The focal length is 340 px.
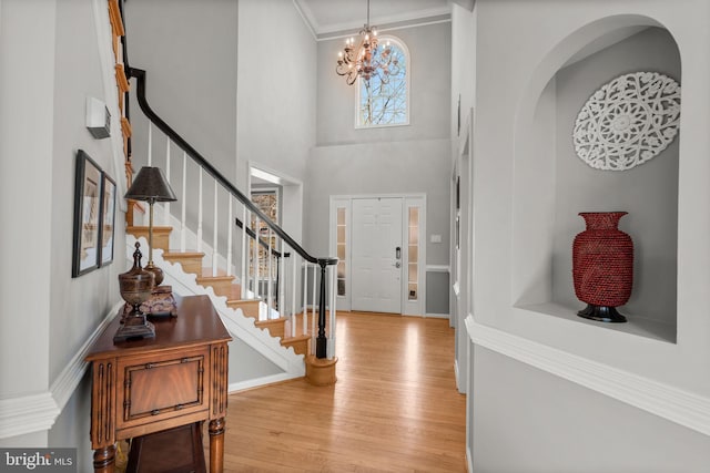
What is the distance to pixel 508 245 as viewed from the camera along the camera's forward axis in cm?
160

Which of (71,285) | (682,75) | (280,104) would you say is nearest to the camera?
(682,75)

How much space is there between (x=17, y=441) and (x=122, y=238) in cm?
177

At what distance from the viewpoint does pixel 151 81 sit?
3.93m

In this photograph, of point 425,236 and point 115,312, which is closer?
point 115,312

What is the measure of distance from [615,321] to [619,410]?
31 cm

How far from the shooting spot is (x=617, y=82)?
1.40 metres

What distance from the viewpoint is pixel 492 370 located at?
1671mm

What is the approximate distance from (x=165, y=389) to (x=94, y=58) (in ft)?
5.06

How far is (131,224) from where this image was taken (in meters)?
2.79

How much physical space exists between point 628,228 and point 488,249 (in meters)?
0.55

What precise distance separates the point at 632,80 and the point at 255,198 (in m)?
5.44

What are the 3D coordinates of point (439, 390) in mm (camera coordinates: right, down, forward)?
(731, 1327, 2914)

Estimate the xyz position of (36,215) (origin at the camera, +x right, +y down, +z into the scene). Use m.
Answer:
(-0.98, -0.07, 1.04)

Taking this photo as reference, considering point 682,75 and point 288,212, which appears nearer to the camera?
point 682,75

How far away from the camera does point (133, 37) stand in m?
3.87

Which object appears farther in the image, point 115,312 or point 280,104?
point 280,104

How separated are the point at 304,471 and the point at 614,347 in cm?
166

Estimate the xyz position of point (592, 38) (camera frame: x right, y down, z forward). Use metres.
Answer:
(0.94, -0.78, 1.33)

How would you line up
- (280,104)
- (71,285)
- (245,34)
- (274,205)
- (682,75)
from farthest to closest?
(274,205) → (280,104) → (245,34) → (71,285) → (682,75)

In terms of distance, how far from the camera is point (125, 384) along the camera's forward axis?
134cm

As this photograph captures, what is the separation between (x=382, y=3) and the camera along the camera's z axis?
5.74 meters

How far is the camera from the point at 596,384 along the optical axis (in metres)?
1.23
